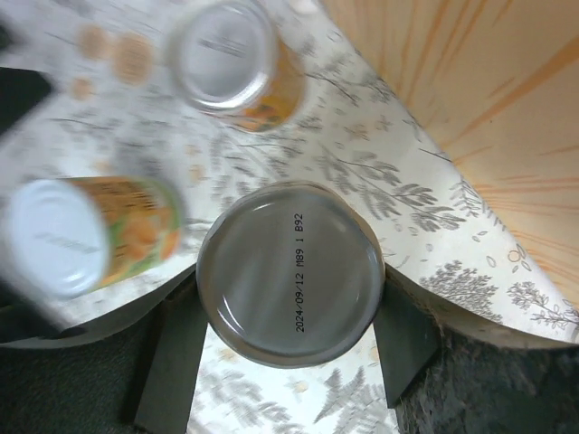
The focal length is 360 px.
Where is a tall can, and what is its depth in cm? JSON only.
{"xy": [81, 235], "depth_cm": 20.5}
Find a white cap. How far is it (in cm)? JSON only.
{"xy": [57, 235], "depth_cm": 20.9}
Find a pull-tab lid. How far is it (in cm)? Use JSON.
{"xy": [223, 59], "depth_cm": 18.9}
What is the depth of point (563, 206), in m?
0.12
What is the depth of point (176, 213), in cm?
27.1
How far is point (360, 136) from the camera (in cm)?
24.6
